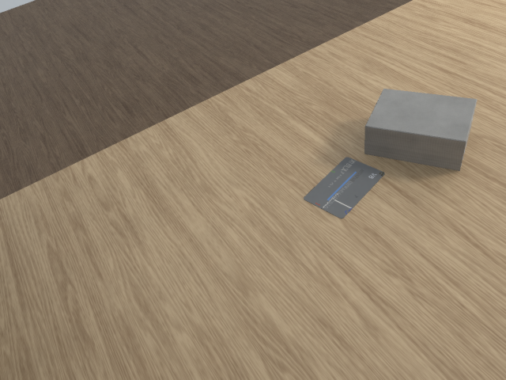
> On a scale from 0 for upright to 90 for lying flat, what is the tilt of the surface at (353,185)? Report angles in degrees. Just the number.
90
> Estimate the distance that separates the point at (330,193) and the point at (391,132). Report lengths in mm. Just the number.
97
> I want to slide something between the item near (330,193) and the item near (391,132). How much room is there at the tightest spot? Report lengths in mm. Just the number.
15
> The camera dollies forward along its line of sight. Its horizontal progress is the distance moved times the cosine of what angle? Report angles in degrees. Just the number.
44
